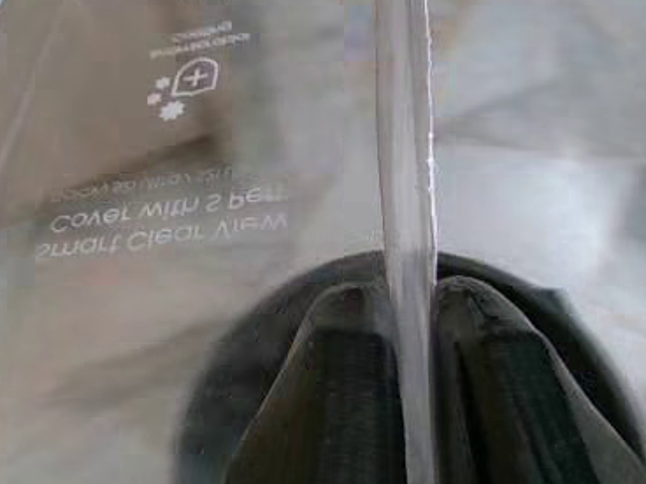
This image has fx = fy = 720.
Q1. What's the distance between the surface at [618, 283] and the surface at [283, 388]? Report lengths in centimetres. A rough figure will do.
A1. Best guess: 79 centimetres.

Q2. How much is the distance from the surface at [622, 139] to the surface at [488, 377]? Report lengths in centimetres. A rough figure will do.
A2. They're about 86 centimetres apart.

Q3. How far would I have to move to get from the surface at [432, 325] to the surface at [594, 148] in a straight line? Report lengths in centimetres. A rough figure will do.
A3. It comes to 83 centimetres.

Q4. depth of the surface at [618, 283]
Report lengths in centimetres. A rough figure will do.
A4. I'd say 79 centimetres.

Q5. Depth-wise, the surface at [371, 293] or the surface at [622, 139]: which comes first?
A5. Pretty sure it's the surface at [371, 293].

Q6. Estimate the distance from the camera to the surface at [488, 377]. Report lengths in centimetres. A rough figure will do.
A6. About 7 centimetres from the camera.

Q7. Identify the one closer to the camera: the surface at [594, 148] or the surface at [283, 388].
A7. The surface at [283, 388] is closer to the camera.

